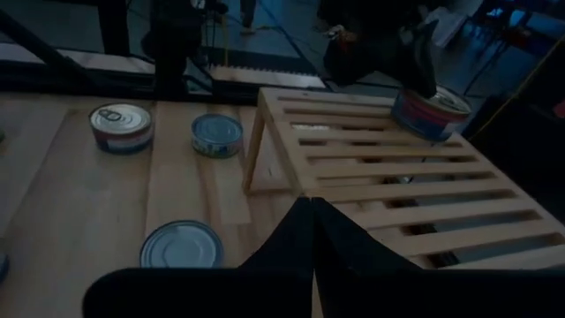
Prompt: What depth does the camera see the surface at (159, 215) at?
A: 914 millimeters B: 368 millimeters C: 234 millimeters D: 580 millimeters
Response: B

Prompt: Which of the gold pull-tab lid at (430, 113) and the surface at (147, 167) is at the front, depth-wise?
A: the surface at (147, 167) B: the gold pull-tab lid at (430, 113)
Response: B

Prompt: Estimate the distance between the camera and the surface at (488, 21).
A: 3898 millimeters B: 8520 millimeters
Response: A

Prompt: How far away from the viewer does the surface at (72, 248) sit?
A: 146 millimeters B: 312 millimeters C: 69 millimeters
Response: B

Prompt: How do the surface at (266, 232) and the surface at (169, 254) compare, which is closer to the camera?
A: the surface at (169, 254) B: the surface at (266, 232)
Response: A

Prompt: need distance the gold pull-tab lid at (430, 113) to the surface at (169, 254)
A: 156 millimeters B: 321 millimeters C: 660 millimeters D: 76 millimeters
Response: B

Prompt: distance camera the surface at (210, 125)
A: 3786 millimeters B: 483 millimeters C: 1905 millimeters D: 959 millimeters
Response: B

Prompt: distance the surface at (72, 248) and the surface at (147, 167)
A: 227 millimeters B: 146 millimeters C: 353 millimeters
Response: B

